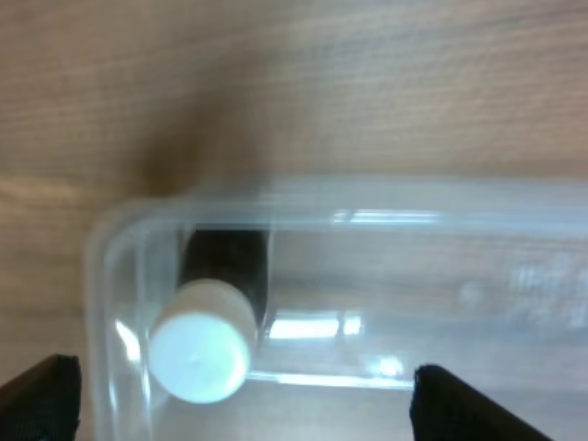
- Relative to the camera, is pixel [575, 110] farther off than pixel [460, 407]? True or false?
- True
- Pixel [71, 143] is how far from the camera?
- 22.1cm
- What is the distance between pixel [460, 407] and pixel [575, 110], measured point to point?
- 20.0cm
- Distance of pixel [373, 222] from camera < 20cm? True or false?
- False
